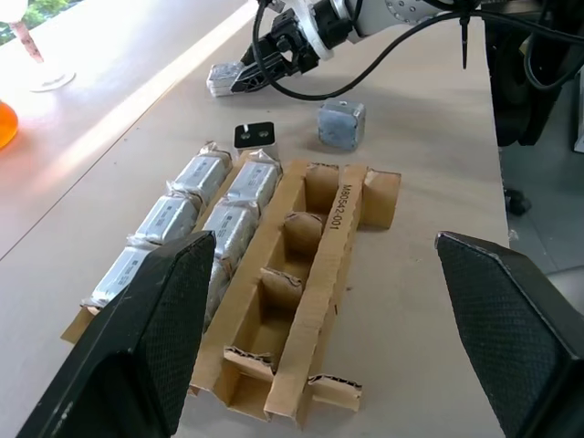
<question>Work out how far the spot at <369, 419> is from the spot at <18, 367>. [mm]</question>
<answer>209</answer>
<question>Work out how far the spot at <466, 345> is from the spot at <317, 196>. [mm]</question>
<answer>193</answer>
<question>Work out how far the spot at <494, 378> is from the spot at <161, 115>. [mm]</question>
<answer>404</answer>
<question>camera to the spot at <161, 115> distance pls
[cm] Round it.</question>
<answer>40</answer>
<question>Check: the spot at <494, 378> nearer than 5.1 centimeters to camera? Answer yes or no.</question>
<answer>no</answer>
